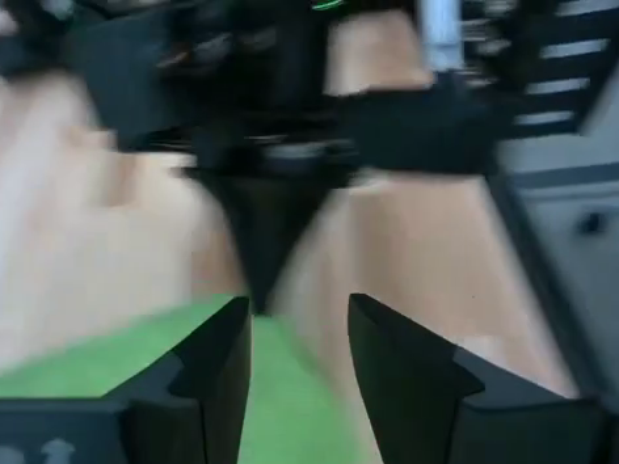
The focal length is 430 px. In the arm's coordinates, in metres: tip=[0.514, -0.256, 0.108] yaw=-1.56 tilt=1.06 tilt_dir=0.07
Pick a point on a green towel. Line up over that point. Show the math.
Green towel: pixel (299, 439)
Spot straight below the gripper: (309, 436)
Error right in the image ≈ -0.005 m
Error up in the image ≈ -0.001 m
Image right, in the arm's axes = (cos(yaw), sin(yaw)) = (cos(-1.56), sin(-1.56)) = (0.011, -1.000)
Image up, in the arm's axes = (-sin(yaw), cos(yaw)) = (1.000, 0.011)
Move = error right × image right + error up × image up = -0.005 × (0.011, -1.000) + (-0.001) × (1.000, 0.011) = (-0.001, 0.005) m
Goal = tip + move = (0.514, -0.256) + (-0.001, 0.005) = (0.513, -0.251) m
Length of the move = √((-0.001)² + 0.005²) = 0.005 m
Lined up to begin with (within 0.02 m)? 0.005 < 0.02, so yes
